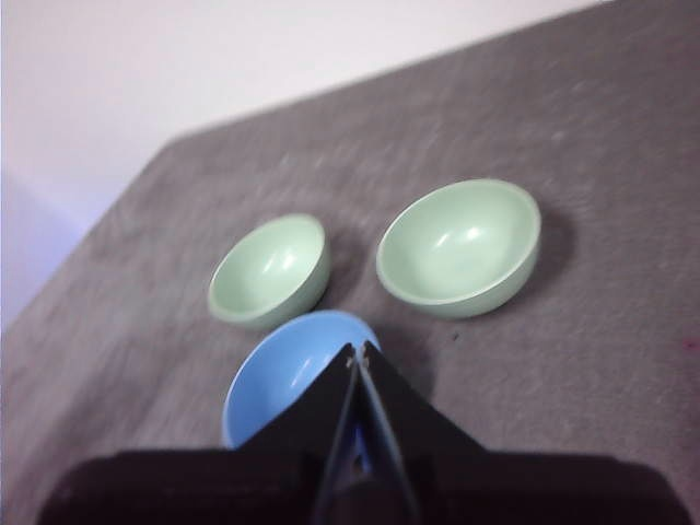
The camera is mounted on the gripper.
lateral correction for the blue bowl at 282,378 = left by 6.5 cm
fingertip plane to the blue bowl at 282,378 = 24.7 cm
